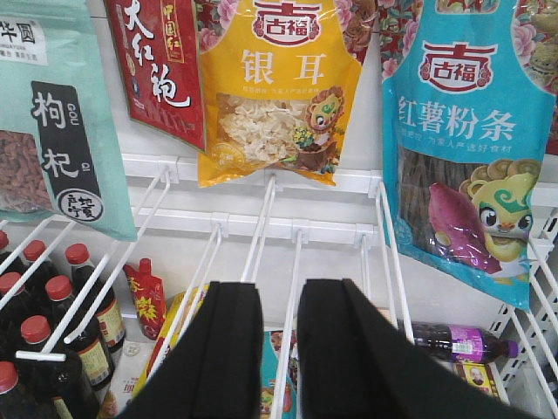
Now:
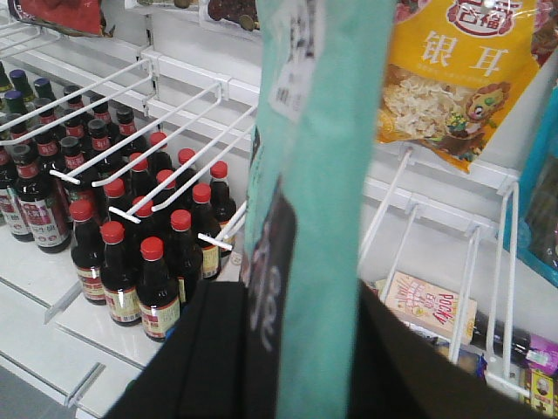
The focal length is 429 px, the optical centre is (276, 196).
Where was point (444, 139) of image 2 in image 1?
[298, 157]
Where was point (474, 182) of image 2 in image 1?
[345, 192]
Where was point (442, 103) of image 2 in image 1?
[284, 121]
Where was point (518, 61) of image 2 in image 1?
[339, 63]
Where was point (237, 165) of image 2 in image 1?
[103, 242]
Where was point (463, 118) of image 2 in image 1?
[308, 131]
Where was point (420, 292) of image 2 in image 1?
hidden
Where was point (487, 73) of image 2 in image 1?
[314, 81]
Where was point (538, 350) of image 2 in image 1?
[460, 340]
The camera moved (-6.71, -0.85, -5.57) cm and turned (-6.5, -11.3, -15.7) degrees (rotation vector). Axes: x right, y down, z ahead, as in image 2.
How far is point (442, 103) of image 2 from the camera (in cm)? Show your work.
In image 1: (284, 121)
Lens distortion: small
With the camera's turn undone = (284, 121) rotated by (6.5, 11.3, 15.7) degrees = (399, 84)
Disparity in x = 399 - 442 = -43 px
Pixels from centre = 399 - 276 = 123 px
Depth = (focal length * move right - pixels from centre * move ahead) / disparity = (429 * (-6.71) - 123 * (-5.57)) / (-43) = (-2878.59 - (-685.11)) / (-43) = -2193.48 / (-43) = 51.0 cm
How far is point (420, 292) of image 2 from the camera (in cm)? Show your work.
In image 1: hidden, so can't triangulate
Depth by eye ≈ 77.7 cm
